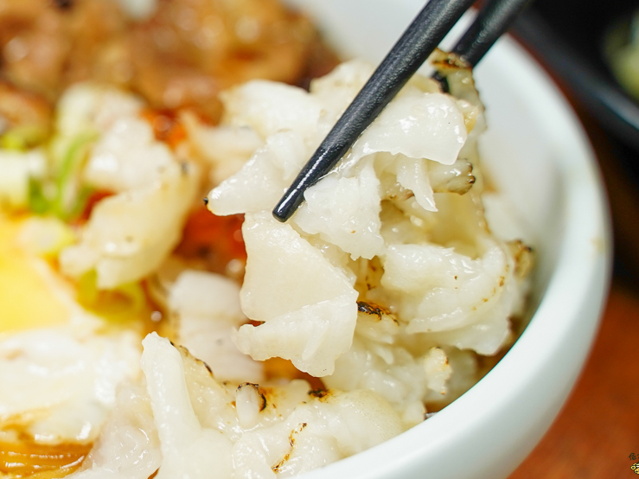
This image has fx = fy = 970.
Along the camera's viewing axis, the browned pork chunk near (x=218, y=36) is 0.24 m out.
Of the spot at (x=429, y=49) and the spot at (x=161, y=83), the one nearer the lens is the spot at (x=429, y=49).
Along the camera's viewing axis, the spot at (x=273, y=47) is 0.24 m out.
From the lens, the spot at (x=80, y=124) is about 0.23 m away.
